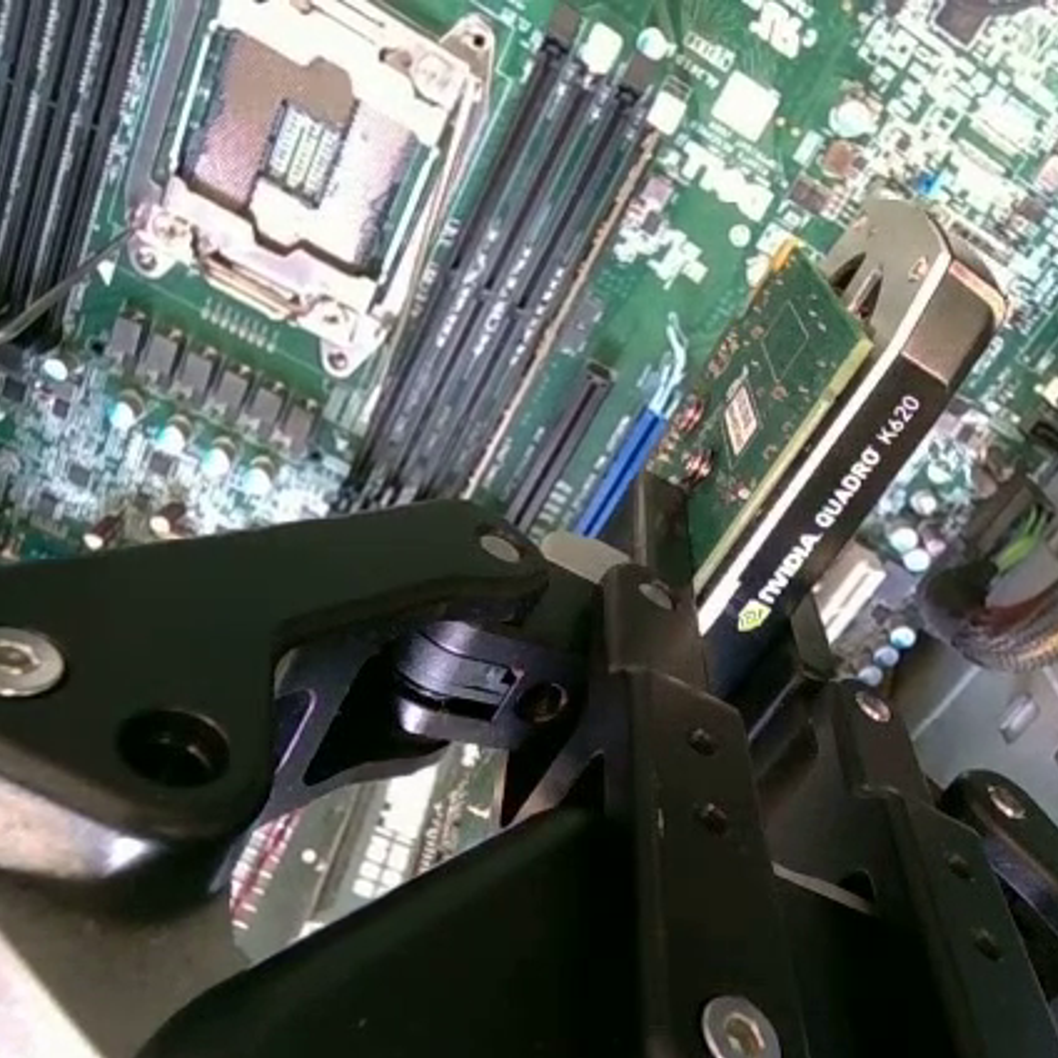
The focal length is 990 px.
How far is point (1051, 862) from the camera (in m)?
0.112
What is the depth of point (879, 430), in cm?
11.9
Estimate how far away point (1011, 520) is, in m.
0.288
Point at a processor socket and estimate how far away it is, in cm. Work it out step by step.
Pixel: (328, 123)
Edge pixels: (181, 103), (446, 212)
Apparent size = sqrt((446 - 181)**2 + (212 - 103)**2) = 287 px
Physical size ~ 7.0 cm
Distance = focal length * physical size / apparent size = 990 * 7.0 / 287 = 24.1 cm
